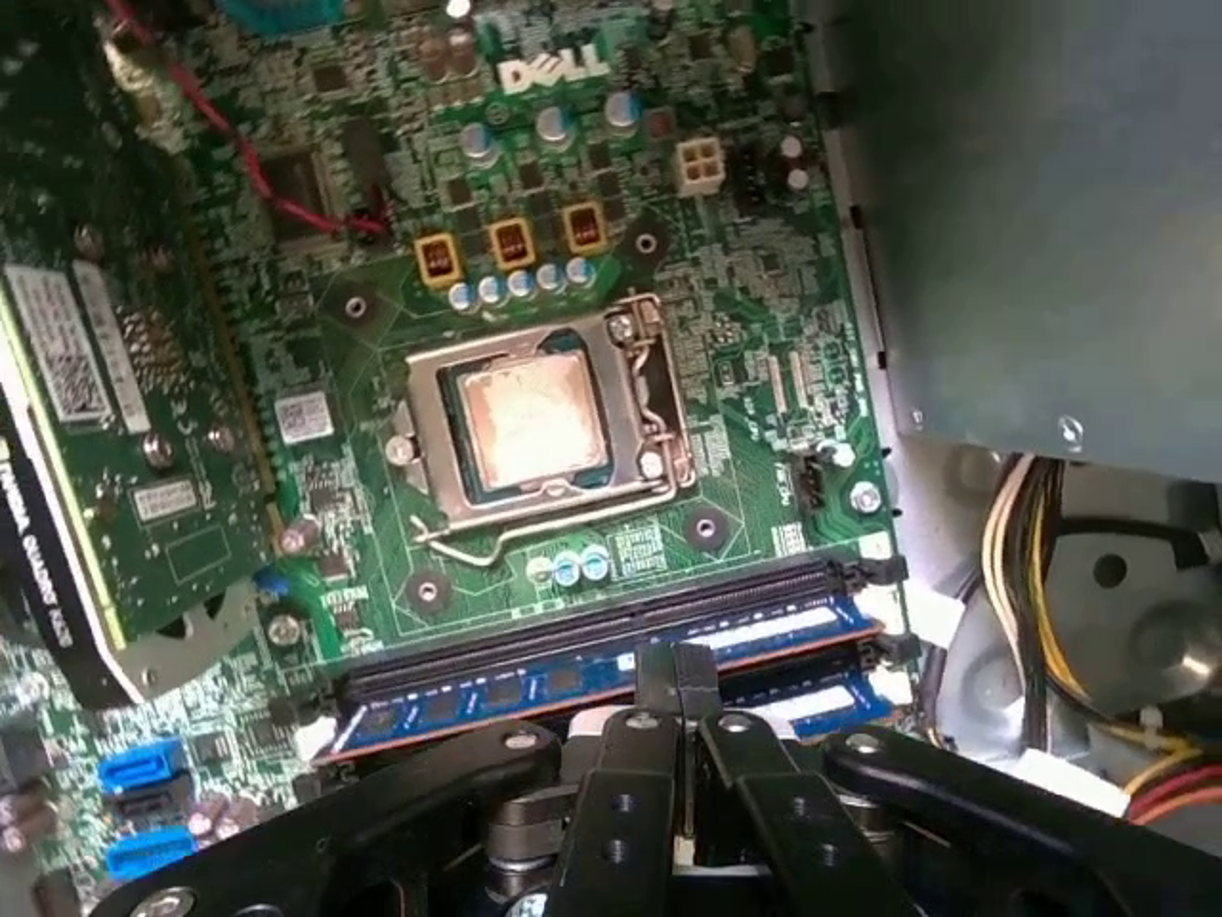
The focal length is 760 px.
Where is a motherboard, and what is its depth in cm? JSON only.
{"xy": [430, 329], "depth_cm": 19.1}
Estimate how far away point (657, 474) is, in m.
0.20
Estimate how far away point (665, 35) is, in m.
0.19
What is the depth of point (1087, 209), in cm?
11.8
